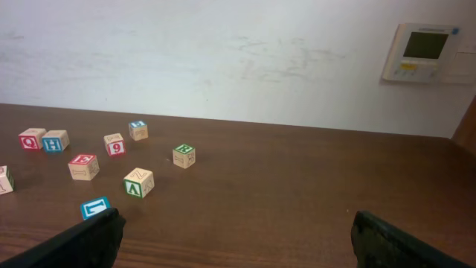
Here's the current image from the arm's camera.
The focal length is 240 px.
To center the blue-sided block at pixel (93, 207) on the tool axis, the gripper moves 0.178 m to the left and 0.136 m down.
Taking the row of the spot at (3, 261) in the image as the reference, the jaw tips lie above it.
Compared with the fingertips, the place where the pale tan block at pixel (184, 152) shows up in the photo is higher.
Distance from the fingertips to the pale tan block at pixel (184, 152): 0.344 m.
